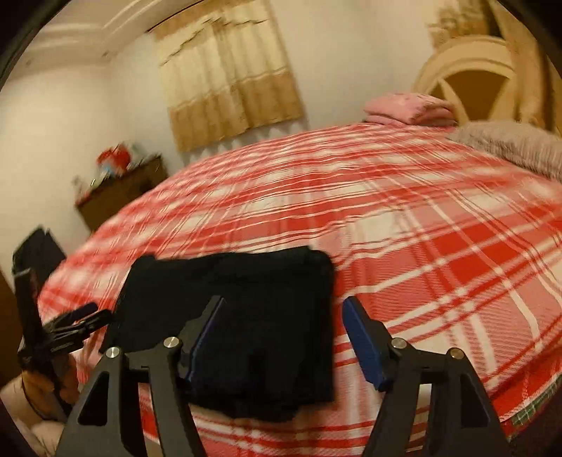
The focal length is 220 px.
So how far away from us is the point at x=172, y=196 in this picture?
70 centimetres
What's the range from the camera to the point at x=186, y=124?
211 centimetres
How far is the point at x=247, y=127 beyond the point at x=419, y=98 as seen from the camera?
123 centimetres
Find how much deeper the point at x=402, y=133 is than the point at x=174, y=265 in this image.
47 centimetres
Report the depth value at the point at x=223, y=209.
43 centimetres
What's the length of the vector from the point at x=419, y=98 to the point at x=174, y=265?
135 centimetres
